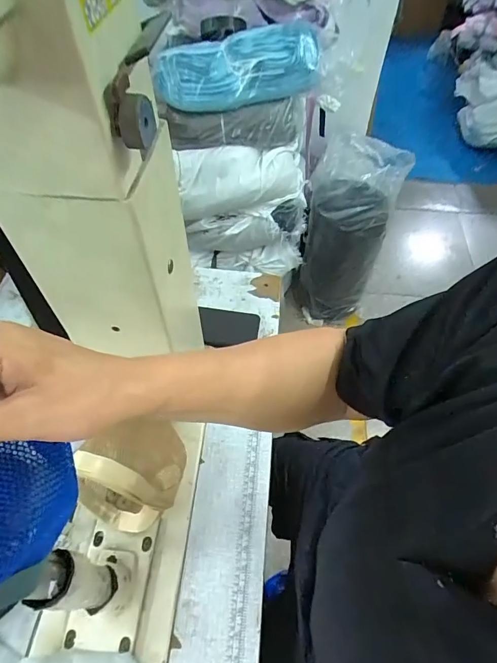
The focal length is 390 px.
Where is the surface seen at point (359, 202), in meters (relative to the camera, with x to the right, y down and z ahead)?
(0.339, -0.395, 1.207)

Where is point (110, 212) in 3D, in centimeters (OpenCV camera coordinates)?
(-12.2, -10.5, 34.8)

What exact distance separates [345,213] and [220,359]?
1068 millimetres

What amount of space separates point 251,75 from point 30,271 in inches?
33.46

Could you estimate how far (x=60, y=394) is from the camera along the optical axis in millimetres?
217

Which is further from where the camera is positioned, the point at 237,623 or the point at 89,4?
the point at 237,623

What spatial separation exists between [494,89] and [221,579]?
8.293 ft

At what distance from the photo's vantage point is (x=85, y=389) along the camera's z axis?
0.746ft

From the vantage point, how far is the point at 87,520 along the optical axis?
60.7cm

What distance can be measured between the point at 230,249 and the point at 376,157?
540mm

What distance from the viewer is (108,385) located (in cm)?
23.9

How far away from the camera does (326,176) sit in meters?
1.229

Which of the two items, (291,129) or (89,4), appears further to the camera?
(291,129)

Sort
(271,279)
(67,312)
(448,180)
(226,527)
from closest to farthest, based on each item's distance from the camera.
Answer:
(67,312)
(226,527)
(271,279)
(448,180)

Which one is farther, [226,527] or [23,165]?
[226,527]

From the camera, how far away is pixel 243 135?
3.738 ft

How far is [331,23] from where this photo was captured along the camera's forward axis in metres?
0.938

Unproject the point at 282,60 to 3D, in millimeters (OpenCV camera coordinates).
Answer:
(83, -656, 955)

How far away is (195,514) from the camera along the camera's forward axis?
0.606 metres

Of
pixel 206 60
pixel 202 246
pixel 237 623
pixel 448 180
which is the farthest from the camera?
pixel 448 180

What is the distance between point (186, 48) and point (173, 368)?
999 millimetres

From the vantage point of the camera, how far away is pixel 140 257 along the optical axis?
39.8cm

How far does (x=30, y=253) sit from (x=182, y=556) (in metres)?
0.460
